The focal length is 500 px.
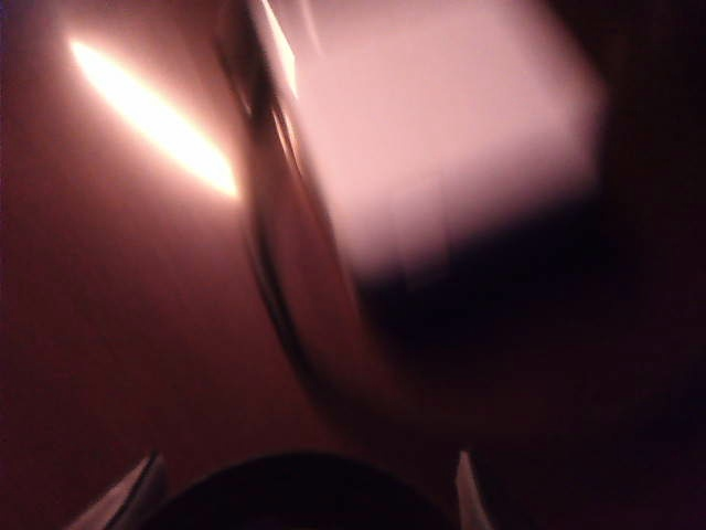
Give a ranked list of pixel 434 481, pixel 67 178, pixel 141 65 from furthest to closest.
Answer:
pixel 141 65 > pixel 67 178 > pixel 434 481

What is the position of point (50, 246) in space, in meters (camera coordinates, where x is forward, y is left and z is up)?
(0.174, 0.107, 0.006)

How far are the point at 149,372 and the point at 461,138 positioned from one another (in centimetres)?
11.9

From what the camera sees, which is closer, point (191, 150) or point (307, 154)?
point (307, 154)

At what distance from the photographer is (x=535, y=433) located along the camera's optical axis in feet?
0.48

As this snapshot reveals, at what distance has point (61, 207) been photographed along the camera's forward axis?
0.18 meters

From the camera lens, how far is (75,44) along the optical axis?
0.695 feet

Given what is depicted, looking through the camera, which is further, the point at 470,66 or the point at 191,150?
the point at 191,150

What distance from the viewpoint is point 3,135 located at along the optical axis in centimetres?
19.3

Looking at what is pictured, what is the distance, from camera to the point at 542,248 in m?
0.16

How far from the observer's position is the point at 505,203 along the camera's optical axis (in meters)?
0.15

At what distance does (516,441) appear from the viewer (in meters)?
0.14

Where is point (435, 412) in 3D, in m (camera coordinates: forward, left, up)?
(0.149, -0.022, -0.044)

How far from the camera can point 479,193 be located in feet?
0.47

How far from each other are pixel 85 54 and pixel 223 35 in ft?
0.19

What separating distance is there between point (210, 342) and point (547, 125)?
124mm
